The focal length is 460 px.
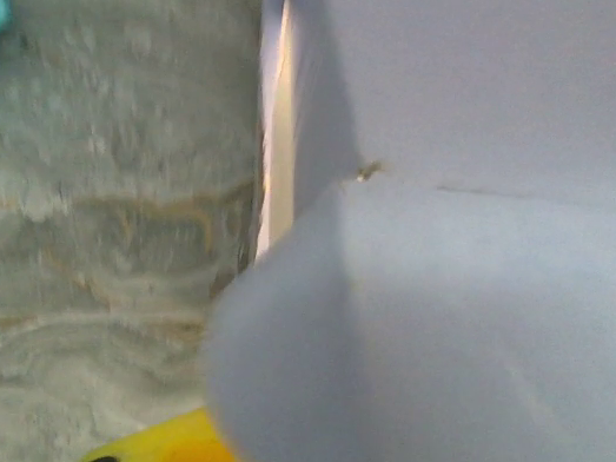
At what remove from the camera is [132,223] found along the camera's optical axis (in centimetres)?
14.5

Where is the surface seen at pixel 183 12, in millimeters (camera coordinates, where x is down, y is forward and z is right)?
(-74, 156, -42)

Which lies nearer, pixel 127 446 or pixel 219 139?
pixel 127 446

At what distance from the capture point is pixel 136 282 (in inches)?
5.65

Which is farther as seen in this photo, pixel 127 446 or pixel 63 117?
pixel 63 117

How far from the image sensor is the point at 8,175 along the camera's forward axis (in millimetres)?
139

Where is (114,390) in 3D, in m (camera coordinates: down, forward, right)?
(0.049, 0.139, -0.059)

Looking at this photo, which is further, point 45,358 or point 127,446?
point 45,358

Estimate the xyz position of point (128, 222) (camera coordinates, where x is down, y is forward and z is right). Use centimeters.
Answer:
(-0.3, 14.5, -5.7)

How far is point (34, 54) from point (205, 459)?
0.14m

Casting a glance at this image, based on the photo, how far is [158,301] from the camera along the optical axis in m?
0.14

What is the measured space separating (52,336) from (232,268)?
2.29 inches

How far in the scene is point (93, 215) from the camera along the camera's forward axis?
0.14 metres

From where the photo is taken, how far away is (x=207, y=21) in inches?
6.19

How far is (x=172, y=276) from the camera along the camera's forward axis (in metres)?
0.15

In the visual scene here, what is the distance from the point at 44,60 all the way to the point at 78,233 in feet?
0.19

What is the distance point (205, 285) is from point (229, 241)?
16 mm

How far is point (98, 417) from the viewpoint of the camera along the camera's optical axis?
13.7 centimetres

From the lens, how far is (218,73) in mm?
156

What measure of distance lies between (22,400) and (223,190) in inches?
3.44

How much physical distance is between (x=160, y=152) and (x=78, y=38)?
0.05 metres
